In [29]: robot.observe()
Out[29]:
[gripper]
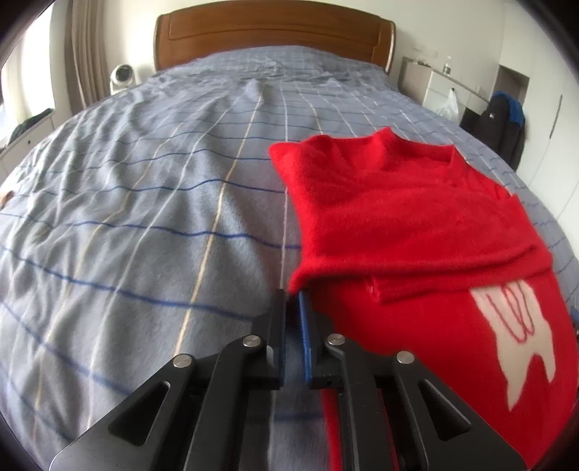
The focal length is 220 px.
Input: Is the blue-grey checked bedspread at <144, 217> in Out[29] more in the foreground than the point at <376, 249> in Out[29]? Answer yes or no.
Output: no
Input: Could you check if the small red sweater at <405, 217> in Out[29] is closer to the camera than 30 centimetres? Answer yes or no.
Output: yes
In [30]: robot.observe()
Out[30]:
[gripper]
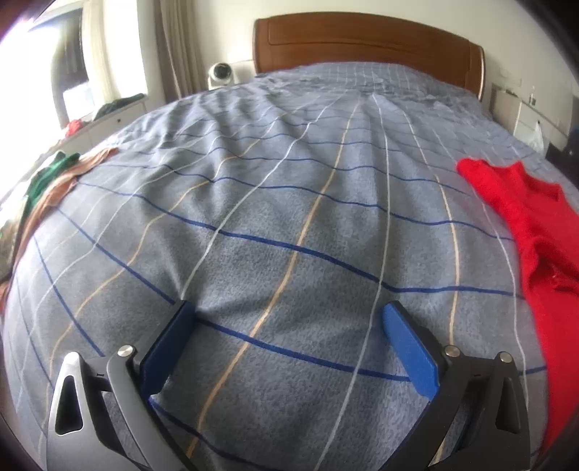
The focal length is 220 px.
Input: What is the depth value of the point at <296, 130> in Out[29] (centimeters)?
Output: 26.2 centimetres
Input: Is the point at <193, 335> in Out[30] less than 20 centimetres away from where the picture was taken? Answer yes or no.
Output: yes
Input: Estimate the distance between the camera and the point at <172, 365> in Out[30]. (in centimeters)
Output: 6.8 centimetres
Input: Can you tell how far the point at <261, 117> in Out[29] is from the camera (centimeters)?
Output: 28.1 centimetres
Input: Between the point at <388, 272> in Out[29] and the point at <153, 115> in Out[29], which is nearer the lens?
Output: the point at <388, 272> in Out[29]
